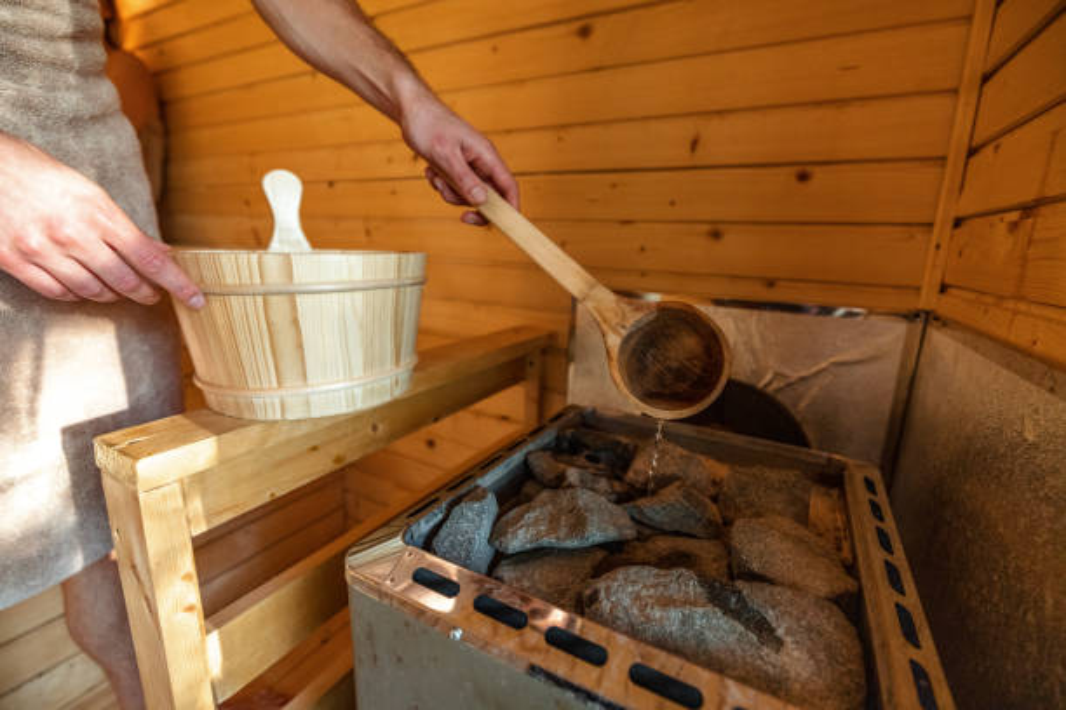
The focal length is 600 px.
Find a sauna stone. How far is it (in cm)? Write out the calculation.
Position in the image: (561, 522)
Edges: (493, 529), (627, 515)
Size in pixels = √((627 - 493)² + (529 - 515)²) = 135 px
Actual size ≈ 12.5 cm
Distance = focal length × actual size / size in pixels = 600 × 12.5 / 135 = 55.6 cm
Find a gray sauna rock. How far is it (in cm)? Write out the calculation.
Position in the image: (687, 618)
Edges: (589, 583), (777, 651)
Size in pixels = √((777 - 589)² + (651 - 583)²) = 200 px
Actual size ≈ 14.6 cm
Distance = focal length × actual size / size in pixels = 600 × 14.6 / 200 = 43.8 cm
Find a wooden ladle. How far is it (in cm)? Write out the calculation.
Position in the image: (634, 329)
Edges: (485, 202), (715, 397)
Size in pixels = √((715 - 485)² + (397 - 202)²) = 302 px
Actual size ≈ 31.6 cm
Distance = focal length × actual size / size in pixels = 600 × 31.6 / 302 = 62.8 cm
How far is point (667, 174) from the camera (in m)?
0.872
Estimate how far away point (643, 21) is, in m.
0.843
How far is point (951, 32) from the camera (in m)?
0.687
